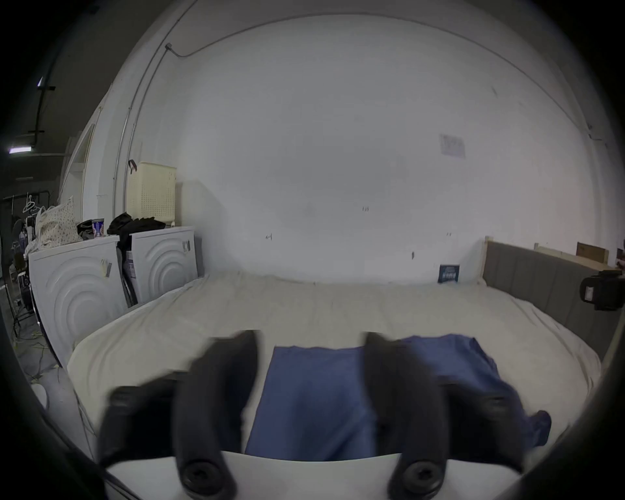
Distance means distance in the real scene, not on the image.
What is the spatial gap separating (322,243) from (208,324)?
0.84m

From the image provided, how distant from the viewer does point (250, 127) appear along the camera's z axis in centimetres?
115.7

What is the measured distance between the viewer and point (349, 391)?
343mm

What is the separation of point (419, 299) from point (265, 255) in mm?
1021

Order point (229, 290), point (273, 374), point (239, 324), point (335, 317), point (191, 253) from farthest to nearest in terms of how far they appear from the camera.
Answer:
1. point (191, 253)
2. point (229, 290)
3. point (335, 317)
4. point (239, 324)
5. point (273, 374)

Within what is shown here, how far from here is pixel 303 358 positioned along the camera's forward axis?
1.509 feet

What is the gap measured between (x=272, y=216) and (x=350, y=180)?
575 mm

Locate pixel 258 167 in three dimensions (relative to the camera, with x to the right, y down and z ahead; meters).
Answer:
(-0.383, -0.598, 1.201)

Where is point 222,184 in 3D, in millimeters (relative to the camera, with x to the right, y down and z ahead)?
(-695, -513, 1270)

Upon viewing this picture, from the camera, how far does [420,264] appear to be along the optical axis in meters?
1.12

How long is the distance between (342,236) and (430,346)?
2.786 ft

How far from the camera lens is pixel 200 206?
4.382 ft

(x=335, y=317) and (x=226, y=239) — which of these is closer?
(x=335, y=317)

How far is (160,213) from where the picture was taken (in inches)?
42.97

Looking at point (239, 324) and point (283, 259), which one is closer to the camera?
point (239, 324)

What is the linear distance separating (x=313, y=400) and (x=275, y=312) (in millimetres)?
441

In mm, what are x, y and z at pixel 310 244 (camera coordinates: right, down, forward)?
(-18, -44, 1227)

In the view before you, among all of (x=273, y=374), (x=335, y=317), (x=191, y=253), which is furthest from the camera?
(x=191, y=253)

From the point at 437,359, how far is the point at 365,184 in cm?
102.8

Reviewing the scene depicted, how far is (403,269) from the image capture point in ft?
3.77

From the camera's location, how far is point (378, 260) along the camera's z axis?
117.0cm

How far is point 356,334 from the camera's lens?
0.58 meters

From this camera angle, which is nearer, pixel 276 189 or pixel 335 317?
pixel 335 317
